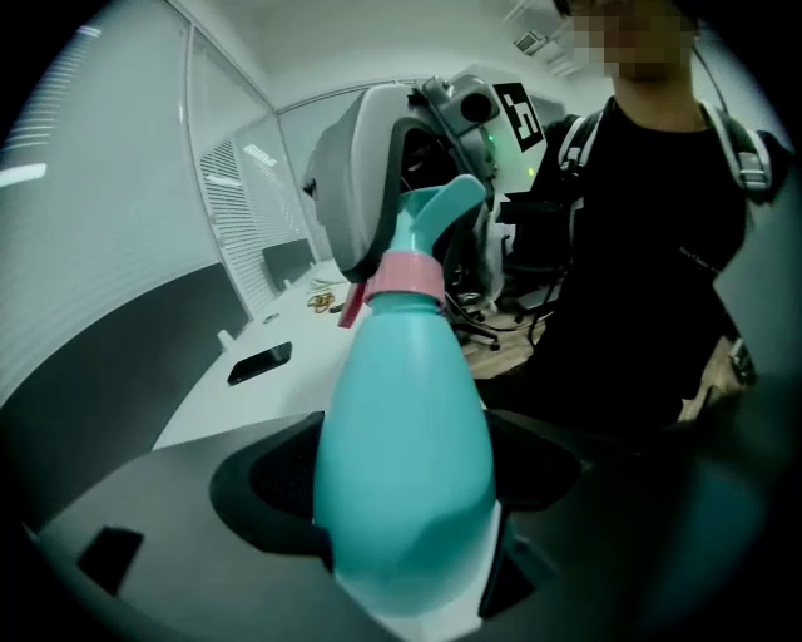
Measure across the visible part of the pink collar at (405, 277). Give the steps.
True size ≈ 2.6 cm
Edges: (375, 275), (442, 281)
Size in the image = sqrt((442 - 375)^2 + (281 - 275)^2) = 67 px
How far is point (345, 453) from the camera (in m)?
0.052
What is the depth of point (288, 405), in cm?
23.2
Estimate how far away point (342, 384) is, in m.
0.066
